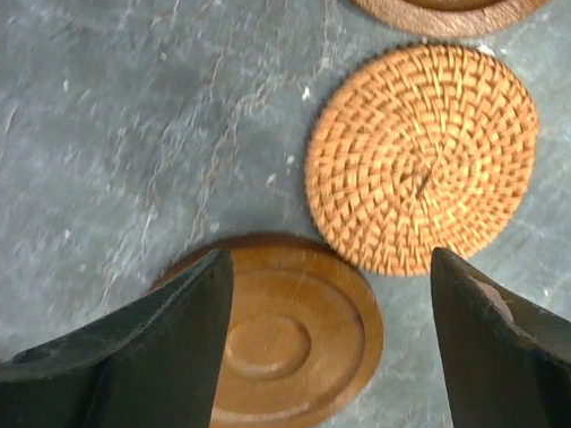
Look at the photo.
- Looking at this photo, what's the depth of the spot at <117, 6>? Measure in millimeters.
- 162 mm
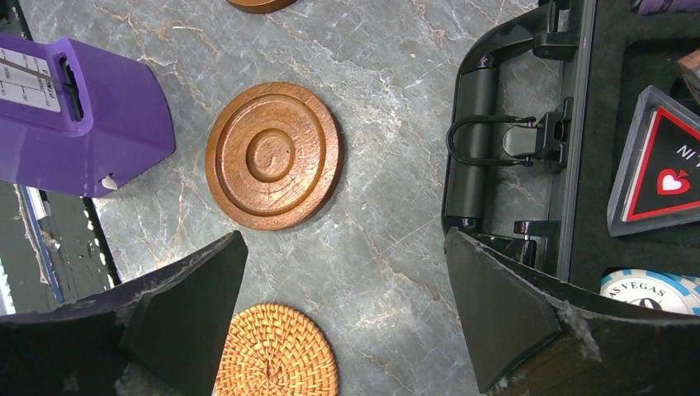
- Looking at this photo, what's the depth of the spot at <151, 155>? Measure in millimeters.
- 290 mm
